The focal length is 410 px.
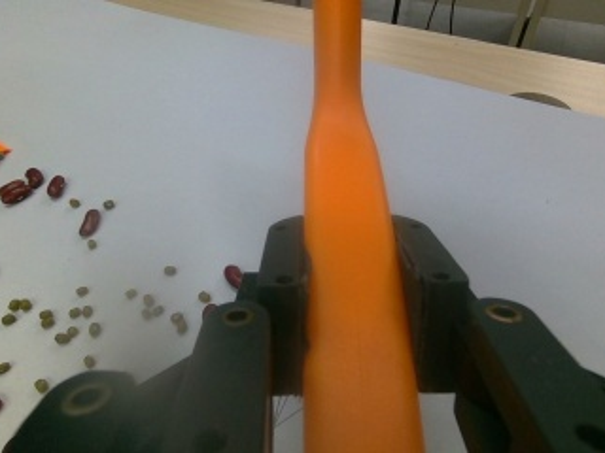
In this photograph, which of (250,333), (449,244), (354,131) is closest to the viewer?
(250,333)

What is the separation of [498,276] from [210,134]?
0.183m

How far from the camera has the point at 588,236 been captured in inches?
7.45

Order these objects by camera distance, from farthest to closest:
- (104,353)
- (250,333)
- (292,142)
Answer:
(292,142) → (104,353) → (250,333)

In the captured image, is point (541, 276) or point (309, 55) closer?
point (541, 276)

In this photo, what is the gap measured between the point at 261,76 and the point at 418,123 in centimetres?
12.0

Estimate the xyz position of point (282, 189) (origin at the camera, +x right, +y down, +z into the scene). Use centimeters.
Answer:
(-1.1, -2.0, 22.4)

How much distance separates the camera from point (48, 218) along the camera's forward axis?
225 mm

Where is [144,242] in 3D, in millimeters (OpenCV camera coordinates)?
(-80, 8, 208)

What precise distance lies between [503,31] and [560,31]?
15.7 centimetres

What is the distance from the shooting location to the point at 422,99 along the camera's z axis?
0.265 m

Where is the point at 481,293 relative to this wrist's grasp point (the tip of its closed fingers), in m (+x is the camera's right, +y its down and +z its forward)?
(0.067, 0.023, 0.063)

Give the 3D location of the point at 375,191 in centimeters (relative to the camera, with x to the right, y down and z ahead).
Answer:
(1.5, -0.7, 8.4)

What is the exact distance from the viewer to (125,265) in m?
0.200

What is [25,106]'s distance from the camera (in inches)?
11.71

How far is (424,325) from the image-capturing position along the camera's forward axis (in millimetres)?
73

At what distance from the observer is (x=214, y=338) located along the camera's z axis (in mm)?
64

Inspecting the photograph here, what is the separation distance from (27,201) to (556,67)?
378mm

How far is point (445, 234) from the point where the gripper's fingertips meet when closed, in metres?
0.103

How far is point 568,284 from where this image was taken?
17.5 cm

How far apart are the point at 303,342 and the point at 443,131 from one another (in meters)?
0.204

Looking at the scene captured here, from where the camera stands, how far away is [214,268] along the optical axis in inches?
7.65

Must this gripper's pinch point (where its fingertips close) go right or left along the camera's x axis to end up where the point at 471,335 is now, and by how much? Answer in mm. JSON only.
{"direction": "right", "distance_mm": 17}

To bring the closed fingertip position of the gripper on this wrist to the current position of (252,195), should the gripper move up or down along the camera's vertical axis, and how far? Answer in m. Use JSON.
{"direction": "up", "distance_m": 0.023}

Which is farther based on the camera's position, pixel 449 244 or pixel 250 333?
pixel 449 244

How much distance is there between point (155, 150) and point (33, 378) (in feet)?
0.461

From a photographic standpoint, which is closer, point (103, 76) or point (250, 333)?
point (250, 333)
